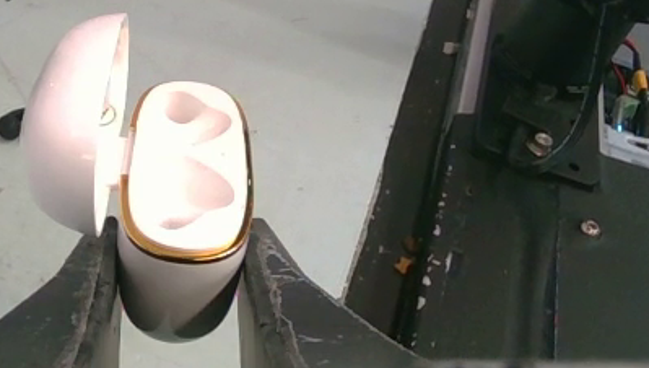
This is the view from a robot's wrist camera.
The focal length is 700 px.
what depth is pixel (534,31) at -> The depth of pixel (534,31) is 439 mm.
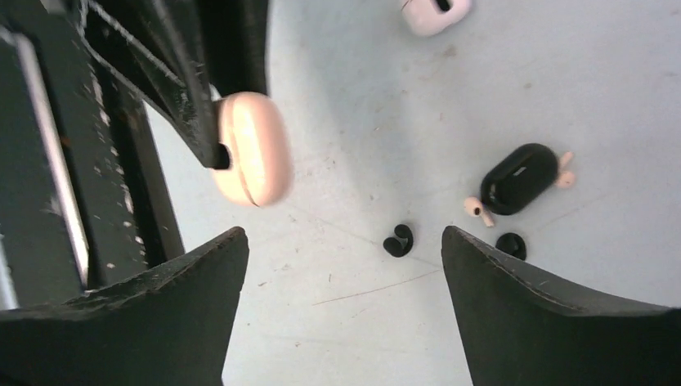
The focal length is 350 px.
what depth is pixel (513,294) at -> The depth of pixel (513,294) is 84 mm.
